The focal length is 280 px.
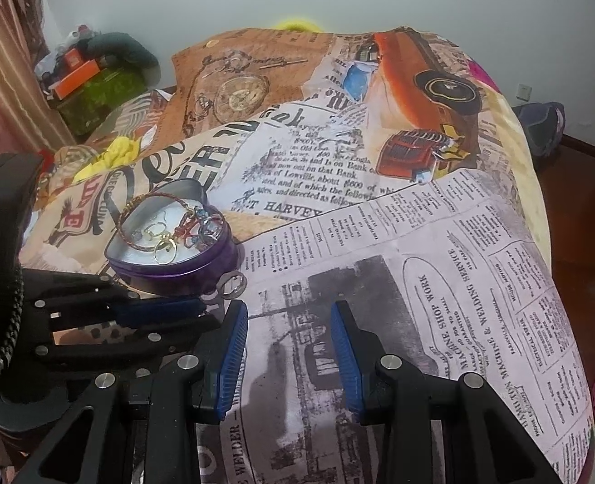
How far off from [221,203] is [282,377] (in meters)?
0.17

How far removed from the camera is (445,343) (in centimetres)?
13.8

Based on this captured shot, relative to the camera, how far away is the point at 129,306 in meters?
0.14

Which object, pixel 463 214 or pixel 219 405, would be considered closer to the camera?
pixel 219 405

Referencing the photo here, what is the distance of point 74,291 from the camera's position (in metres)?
0.13

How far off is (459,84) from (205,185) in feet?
1.71

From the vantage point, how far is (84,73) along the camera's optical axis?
0.96 m

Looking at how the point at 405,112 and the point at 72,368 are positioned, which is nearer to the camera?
the point at 72,368

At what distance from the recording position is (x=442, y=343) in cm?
13.8

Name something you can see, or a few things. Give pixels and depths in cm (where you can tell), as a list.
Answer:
- purple heart-shaped tin [185, 269]: 17.4 cm
- silver band ring [231, 283]
- blanket [430, 258]: 17.6 cm

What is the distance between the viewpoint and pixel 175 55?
574mm

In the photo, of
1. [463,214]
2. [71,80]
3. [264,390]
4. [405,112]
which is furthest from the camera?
[71,80]

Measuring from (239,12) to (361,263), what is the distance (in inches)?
57.92

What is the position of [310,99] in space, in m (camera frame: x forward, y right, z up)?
(0.373, 0.020, 0.209)

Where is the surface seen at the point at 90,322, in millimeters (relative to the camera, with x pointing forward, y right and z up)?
(130, -123, -49)

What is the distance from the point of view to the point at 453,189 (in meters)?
0.22

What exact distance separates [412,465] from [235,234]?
8.01 inches

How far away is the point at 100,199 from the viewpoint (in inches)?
11.74
